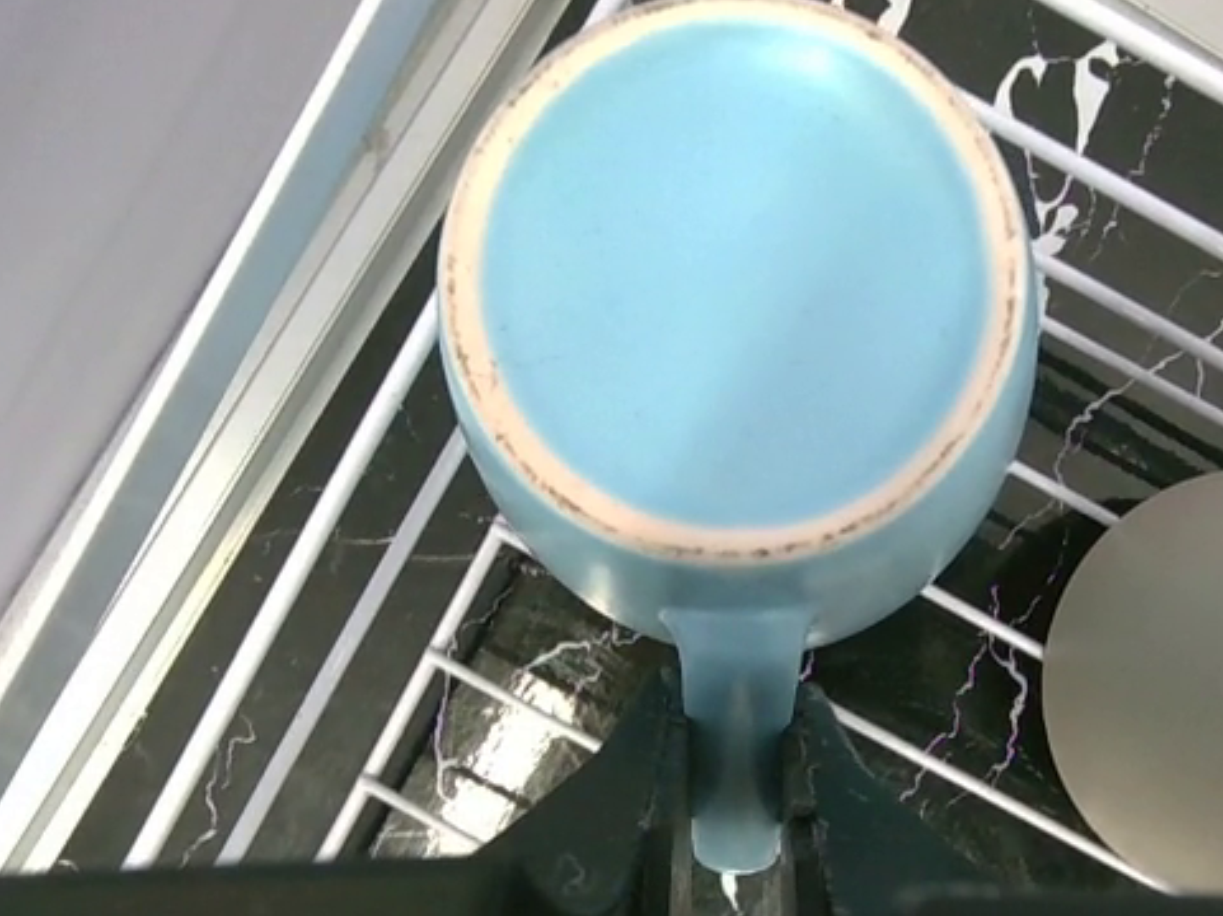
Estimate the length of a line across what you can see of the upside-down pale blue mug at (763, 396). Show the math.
Physical span ≈ 5.9 cm
Edge pixels: (522, 536), (1028, 243)
Span in the image = √((1028 − 522)² + (536 − 243)²) = 585 px
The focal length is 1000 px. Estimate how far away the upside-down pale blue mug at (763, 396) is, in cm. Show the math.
Depth = focal length × physical span / span in the image = 1000 × 5.9 / 585 = 10.1 cm
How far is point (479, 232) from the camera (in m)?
0.097
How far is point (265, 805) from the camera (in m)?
0.221
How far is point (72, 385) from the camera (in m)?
0.245
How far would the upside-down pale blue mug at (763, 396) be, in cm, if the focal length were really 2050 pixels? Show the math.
Depth = focal length × physical span / span in the image = 2050 × 5.9 / 585 = 20.7 cm
